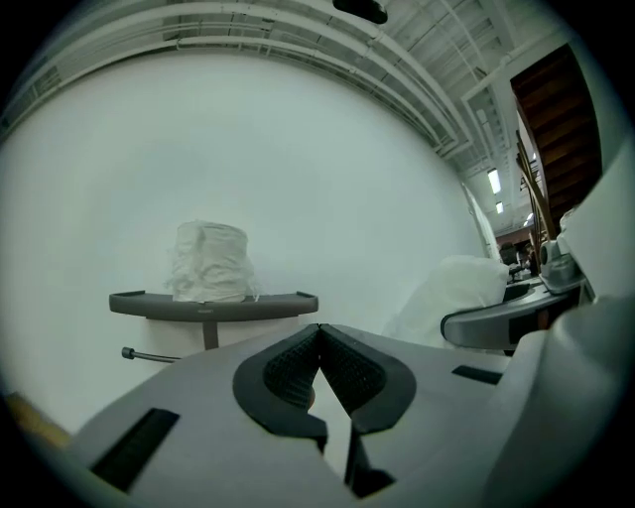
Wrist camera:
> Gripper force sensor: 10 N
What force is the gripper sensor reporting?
10 N
> What depth does the camera see the point at x=209, y=145 at?
10 inches
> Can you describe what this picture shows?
A wide fisheye view past a gripper with dark textured jaws shows a white plastic-wrapped bundle on a narrow grey stand against a white wall, with pipes along the ceiling and more equipment to the right.
> Nearer to camera: the point at x=337, y=221, or the point at pixel x=214, y=308?
The point at pixel x=214, y=308
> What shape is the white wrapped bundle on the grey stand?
It is roughly cylindrical.
